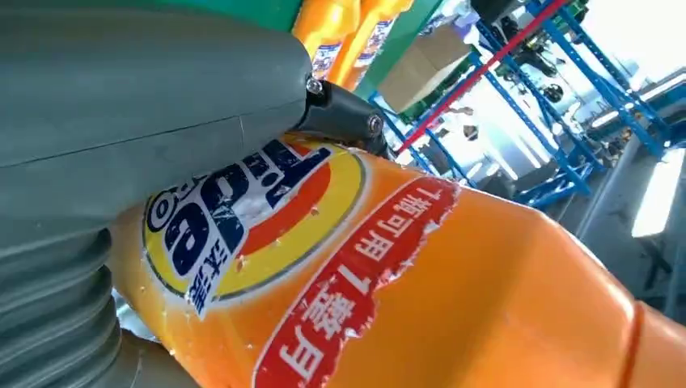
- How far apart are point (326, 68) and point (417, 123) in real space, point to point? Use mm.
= 2661
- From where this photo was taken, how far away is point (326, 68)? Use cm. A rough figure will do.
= 52
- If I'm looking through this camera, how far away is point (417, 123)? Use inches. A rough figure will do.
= 120
